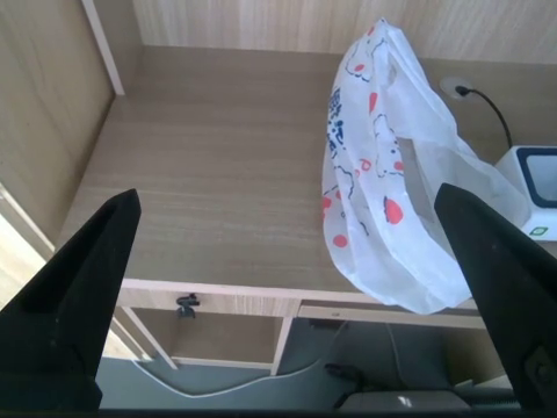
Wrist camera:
The depth of the spot at (475,393) is 101.8 cm.
The estimated depth of the spot at (288,223) from the camera is 48.3 cm.
The estimated depth of the spot at (446,337) from the camera is 107.6 cm.
From the camera's viewpoint, the farther of the spot at (456,283) and the spot at (298,19) is the spot at (298,19).
Of the spot at (77,171) and the spot at (273,51), the camera is closer to the spot at (77,171).
